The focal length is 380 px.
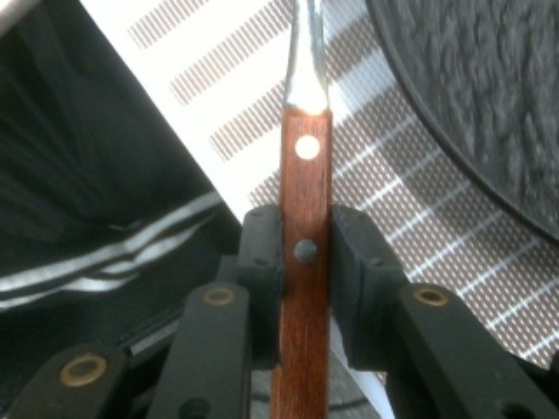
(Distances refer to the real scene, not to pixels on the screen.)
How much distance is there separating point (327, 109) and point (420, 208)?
0.157 ft

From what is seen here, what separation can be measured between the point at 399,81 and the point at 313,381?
7.6 cm

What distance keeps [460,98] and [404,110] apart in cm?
2.3

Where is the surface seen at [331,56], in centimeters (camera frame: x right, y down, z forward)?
(1.6, -4.8, 11.8)

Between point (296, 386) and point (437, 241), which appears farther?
point (437, 241)

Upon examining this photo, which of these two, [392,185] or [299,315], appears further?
[392,185]

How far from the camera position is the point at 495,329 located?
0.379 feet

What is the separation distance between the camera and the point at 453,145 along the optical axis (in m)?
0.091

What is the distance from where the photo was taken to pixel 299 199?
9.2 cm

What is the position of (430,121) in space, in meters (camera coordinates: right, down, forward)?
(0.036, -0.021, 0.092)

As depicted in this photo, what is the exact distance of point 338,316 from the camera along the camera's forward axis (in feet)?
0.286

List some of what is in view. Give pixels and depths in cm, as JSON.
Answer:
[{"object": "wooden handle", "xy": [304, 175], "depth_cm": 9.1}]

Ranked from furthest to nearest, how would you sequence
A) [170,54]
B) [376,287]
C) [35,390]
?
[170,54] > [376,287] > [35,390]

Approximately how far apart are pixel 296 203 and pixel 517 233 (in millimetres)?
71

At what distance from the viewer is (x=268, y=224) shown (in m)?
0.087

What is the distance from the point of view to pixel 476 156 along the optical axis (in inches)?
3.67

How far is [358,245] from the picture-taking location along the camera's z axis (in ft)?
0.258

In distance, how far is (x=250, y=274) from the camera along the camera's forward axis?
0.235ft
